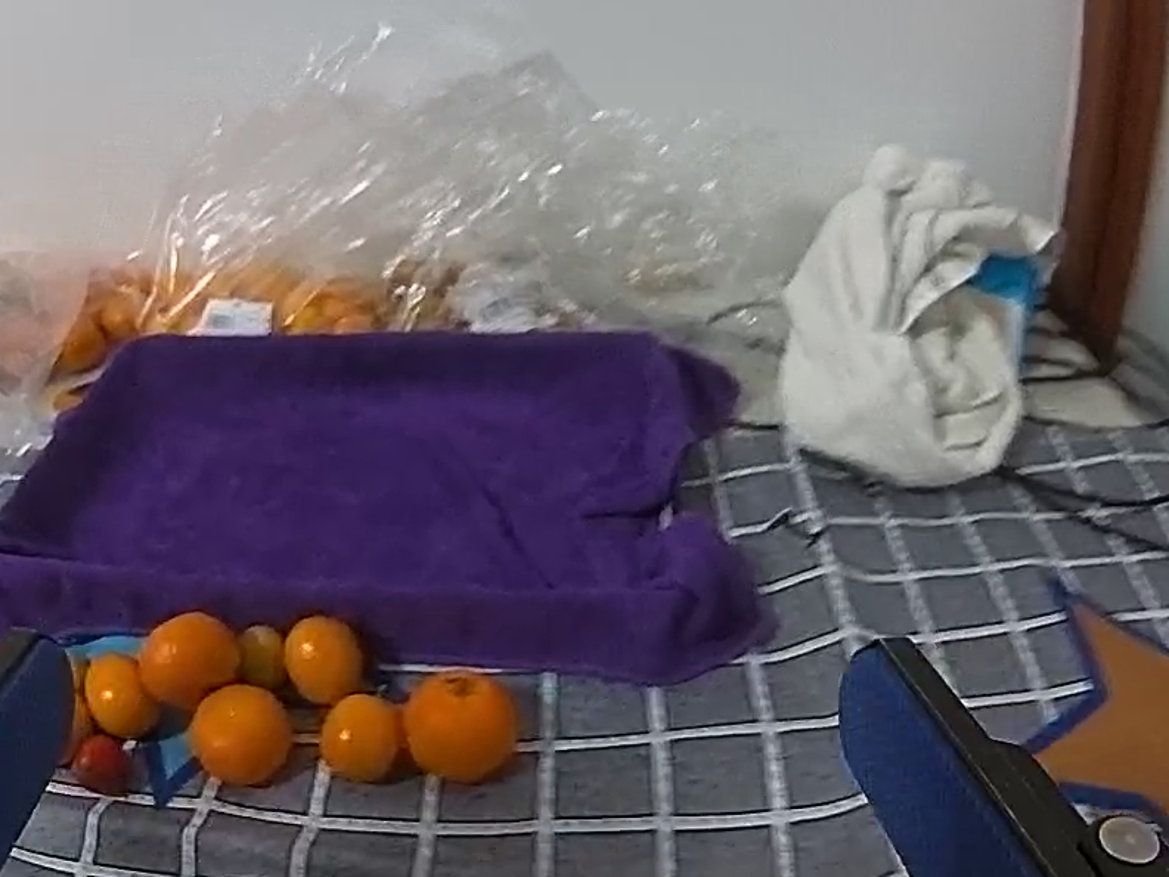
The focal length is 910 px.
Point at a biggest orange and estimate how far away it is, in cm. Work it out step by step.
Position in the image: (456, 716)
Opposite edges: (403, 727), (517, 727)
Span in pixels = 517 − 403 = 114 px
True span ≈ 4.1 cm
Distance from the camera = focal length × true span / span in pixels = 910 × 4.1 / 114 = 32.7 cm
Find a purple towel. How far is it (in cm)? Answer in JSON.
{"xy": [465, 496], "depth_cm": 45.4}
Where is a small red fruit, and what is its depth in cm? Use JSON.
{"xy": [105, 769], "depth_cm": 31.5}
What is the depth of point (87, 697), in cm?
34.0
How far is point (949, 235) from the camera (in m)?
0.430
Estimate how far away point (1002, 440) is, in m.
0.412
